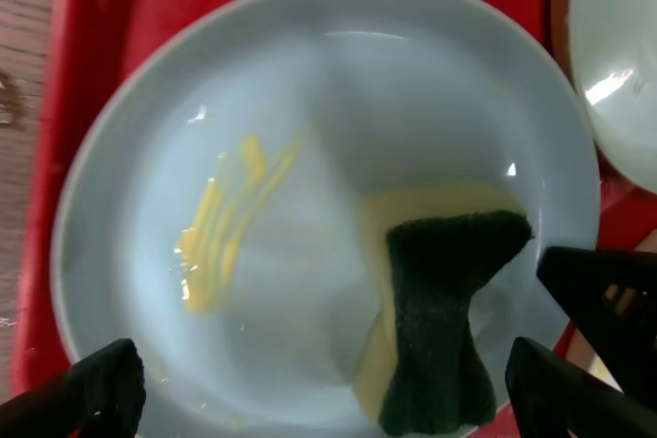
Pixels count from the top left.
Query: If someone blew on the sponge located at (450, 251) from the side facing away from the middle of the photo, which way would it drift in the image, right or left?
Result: left
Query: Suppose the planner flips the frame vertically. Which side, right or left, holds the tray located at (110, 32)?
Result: left
